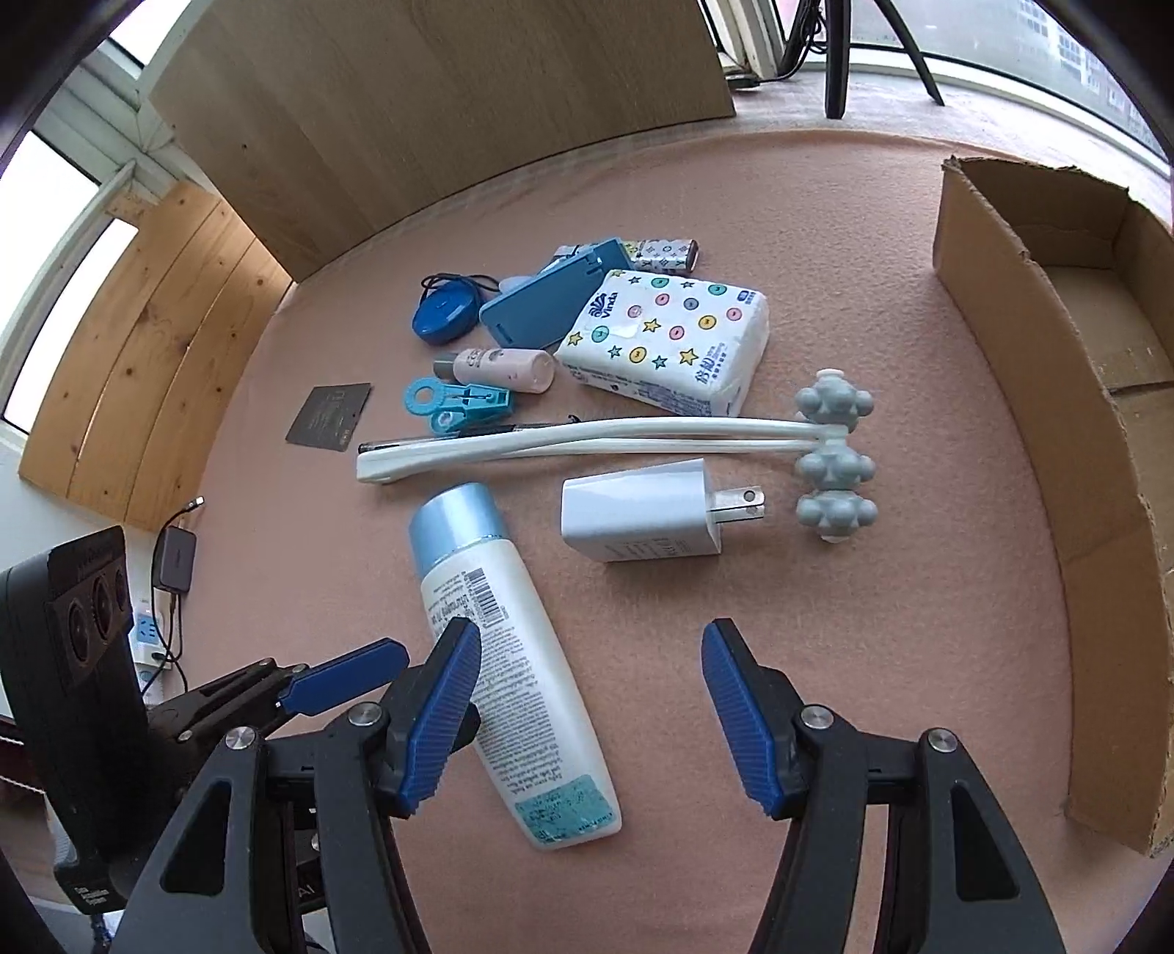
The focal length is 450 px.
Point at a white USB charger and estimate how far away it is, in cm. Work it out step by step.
Pixel: (639, 511)
Endpoints: (561, 518), (763, 503)
Span in pixels = sqrt((763 - 561)^2 + (518 - 503)^2) = 203 px
Physical span: about 6.3 cm
Distance = focal length * physical span / span in pixels = 450 * 6.3 / 203 = 14.0 cm
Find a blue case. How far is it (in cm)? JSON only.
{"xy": [551, 305], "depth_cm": 19.9}
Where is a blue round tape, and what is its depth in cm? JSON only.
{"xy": [445, 312], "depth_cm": 24.3}
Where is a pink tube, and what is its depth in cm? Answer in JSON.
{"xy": [507, 368], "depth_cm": 19.8}
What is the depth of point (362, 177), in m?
0.324
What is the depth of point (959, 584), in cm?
11.5
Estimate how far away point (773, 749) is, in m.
0.067
